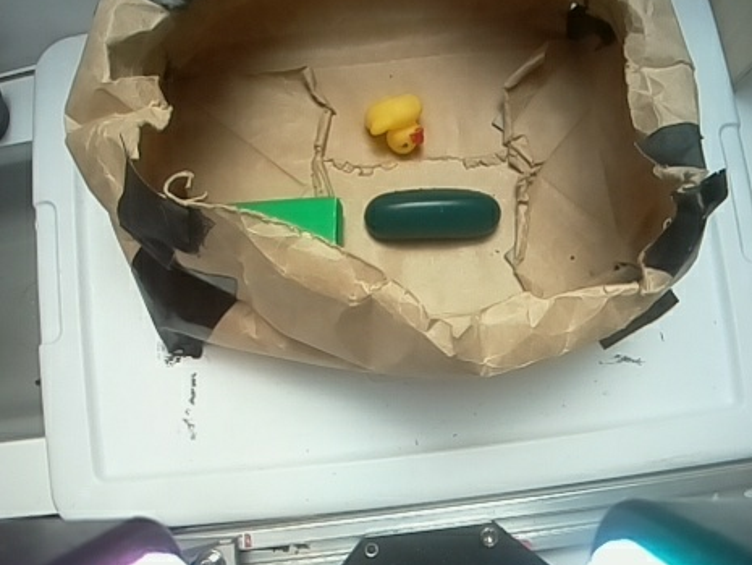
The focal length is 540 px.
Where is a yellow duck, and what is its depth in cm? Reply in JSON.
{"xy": [395, 115], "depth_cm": 28.7}
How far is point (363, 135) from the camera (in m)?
0.304
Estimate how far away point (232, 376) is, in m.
0.295
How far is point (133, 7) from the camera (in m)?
0.210
